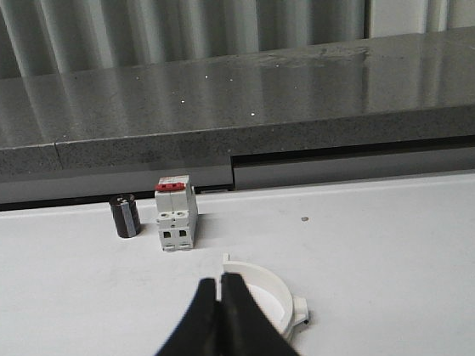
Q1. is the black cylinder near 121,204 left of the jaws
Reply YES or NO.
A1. YES

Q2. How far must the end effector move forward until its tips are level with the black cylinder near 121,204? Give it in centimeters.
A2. It's 35.9cm.

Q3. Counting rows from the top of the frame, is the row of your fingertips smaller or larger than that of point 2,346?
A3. The row number is smaller for the fingertips.

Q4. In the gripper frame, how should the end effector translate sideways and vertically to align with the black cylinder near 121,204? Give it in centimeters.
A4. The gripper should go 11.7cm to the left and 11.4cm down.

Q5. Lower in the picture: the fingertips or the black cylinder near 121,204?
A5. In the picture, the fingertips appear lower than the black cylinder near 121,204.

